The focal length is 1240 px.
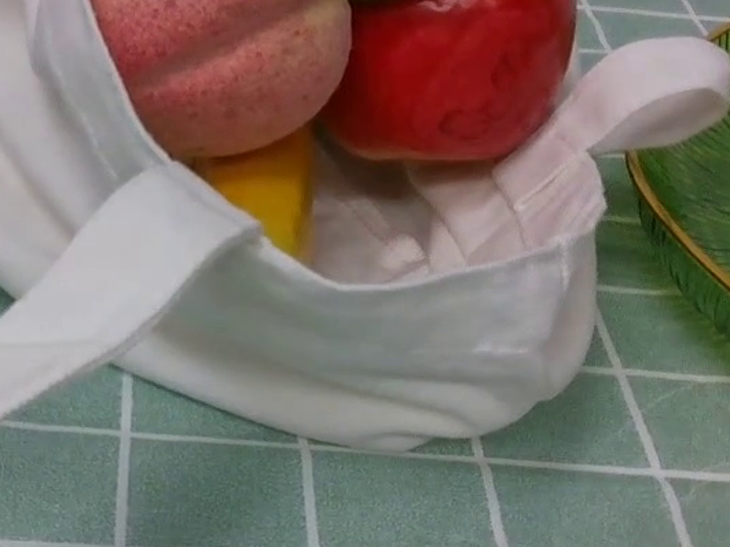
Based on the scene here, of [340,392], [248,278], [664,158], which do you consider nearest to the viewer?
[248,278]

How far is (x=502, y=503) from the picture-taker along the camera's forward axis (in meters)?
0.326

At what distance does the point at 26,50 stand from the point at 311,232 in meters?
0.094

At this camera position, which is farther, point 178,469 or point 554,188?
point 554,188

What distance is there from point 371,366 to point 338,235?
10.8cm

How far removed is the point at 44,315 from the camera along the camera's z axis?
8.77 inches

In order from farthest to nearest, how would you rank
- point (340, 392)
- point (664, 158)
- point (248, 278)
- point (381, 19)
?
point (664, 158) > point (381, 19) > point (340, 392) > point (248, 278)

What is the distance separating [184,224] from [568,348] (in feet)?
0.337

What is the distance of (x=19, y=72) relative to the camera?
0.336m

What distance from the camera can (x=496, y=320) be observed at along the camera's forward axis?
0.912 feet

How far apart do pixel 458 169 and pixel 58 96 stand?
5.21 inches

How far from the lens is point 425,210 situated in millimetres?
401

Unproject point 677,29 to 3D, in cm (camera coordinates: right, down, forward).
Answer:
(13.1, -10.4, 57.0)

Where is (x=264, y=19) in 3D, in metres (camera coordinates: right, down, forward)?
(-0.025, -0.062, 0.308)

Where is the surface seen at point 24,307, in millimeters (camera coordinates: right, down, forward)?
(-63, 6, 225)

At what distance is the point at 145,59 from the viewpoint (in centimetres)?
30.0

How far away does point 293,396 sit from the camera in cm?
31.3

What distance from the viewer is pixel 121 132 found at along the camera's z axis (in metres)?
0.274

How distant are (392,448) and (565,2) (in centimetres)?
13.5

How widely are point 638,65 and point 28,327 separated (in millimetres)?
211

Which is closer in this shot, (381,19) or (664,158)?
(381,19)

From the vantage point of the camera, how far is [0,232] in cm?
33.0

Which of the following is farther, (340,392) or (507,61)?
(507,61)
